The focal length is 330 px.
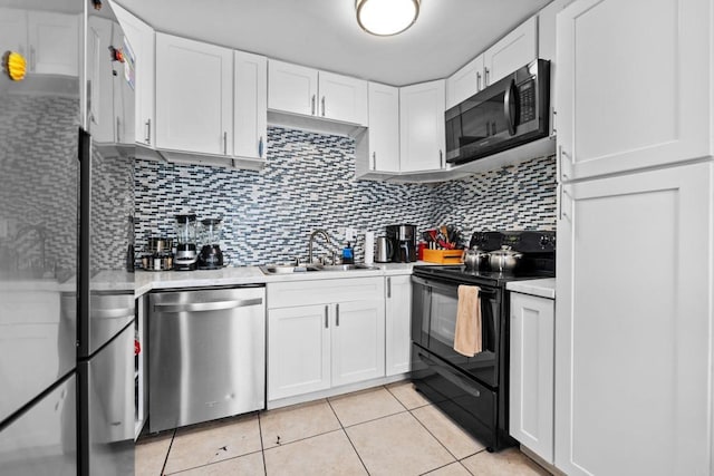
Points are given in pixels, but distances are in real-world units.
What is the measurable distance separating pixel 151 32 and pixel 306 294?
1907 millimetres

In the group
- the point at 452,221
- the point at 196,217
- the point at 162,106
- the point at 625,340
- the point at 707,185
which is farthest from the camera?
the point at 452,221

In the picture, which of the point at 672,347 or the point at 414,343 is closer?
the point at 672,347

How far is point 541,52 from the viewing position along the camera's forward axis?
72.8 inches

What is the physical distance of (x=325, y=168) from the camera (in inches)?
114

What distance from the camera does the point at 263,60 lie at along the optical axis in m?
2.33

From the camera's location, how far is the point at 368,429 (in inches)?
75.3

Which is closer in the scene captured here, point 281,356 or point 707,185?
point 707,185

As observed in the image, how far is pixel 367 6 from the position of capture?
1657 mm

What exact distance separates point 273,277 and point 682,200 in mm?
1904

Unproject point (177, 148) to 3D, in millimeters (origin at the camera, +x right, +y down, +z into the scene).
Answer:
(-1152, -574, 2094)

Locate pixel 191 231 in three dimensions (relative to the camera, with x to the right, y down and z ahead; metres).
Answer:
(-1.23, -0.05, 2.42)

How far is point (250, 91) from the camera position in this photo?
2.29m

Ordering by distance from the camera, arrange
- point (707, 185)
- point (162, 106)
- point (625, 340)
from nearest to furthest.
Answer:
point (707, 185) → point (625, 340) → point (162, 106)

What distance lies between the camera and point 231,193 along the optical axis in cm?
257

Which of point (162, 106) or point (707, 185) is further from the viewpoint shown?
point (162, 106)

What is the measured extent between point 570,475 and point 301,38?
275 centimetres

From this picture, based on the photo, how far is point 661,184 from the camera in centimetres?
106

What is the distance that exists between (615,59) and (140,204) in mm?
2763

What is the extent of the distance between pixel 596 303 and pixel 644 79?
0.81 meters

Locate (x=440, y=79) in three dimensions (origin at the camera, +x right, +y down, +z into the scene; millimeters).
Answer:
(693, -1321, 2713)

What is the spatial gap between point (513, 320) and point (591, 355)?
386 mm

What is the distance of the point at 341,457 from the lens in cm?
167
